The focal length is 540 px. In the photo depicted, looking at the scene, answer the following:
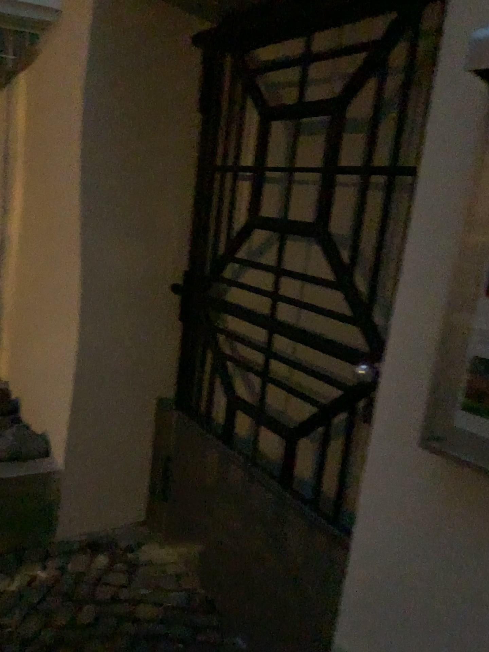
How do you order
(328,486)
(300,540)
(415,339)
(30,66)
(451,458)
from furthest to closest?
(30,66) > (328,486) > (300,540) > (415,339) > (451,458)

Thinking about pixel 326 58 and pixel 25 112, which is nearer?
pixel 326 58

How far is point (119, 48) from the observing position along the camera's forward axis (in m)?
1.89

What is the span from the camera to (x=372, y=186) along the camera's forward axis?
1545 mm

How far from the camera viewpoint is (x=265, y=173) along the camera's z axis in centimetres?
191

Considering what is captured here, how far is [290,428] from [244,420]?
0.95 feet

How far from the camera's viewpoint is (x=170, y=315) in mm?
2225

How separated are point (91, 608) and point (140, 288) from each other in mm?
1155

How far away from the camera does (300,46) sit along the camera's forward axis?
1.74m

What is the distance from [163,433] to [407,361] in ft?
5.18

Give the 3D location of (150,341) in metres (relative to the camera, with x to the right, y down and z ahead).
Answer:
(-0.38, 0.09, 2.21)

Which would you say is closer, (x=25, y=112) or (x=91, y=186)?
(x=91, y=186)

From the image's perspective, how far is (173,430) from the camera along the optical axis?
2.19 m

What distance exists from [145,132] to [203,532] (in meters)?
1.53

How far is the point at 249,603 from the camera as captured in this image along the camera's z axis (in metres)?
1.82

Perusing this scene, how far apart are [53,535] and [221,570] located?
715mm

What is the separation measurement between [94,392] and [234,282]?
734 mm

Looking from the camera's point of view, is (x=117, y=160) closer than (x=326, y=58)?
No

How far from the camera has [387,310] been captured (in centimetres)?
134

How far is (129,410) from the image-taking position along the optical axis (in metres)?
2.23

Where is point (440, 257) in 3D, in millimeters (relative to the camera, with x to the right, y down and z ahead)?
(299, -93, 820)

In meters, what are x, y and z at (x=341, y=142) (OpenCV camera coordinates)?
(0.28, -0.51, 1.57)

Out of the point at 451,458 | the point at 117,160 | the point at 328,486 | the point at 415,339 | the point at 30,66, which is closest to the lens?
the point at 451,458
